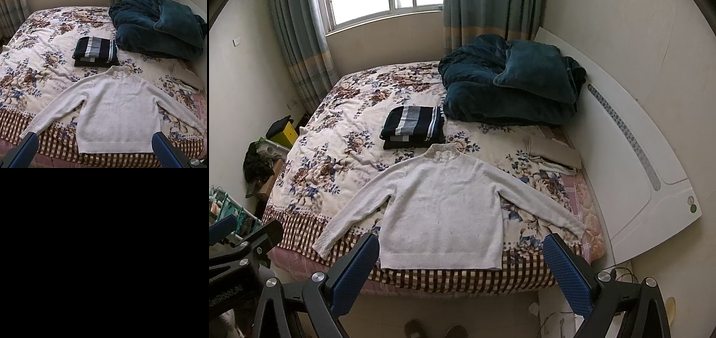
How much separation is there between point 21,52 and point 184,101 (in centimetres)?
102.3

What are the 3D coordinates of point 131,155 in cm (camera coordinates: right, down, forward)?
(10.7, 26.2, 45.8)

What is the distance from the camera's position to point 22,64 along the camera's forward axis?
0.702m

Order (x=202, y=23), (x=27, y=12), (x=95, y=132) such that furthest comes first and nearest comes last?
(x=27, y=12), (x=202, y=23), (x=95, y=132)

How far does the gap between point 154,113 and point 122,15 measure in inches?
26.15

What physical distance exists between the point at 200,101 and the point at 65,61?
31.79 inches

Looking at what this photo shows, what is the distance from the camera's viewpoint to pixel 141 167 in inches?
18.06

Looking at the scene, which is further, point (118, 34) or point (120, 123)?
point (118, 34)

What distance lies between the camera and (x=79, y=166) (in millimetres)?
464

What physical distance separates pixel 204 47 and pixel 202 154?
65.8 cm

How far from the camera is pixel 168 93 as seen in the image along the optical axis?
0.651 metres

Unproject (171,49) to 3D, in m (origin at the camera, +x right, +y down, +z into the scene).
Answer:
(0.402, -0.206, 0.722)

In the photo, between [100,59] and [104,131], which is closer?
[104,131]

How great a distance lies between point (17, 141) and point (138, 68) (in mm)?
687

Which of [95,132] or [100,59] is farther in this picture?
[100,59]

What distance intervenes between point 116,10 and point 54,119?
89.5cm

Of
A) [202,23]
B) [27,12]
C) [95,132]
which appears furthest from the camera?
[27,12]

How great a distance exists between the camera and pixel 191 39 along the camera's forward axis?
634mm

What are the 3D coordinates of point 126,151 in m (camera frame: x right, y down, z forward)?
(0.088, 0.248, 0.459)

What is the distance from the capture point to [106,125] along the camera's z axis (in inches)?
20.31

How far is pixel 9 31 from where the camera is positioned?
4.742 ft

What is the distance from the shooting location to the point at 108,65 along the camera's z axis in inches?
28.06

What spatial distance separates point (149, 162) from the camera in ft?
1.490
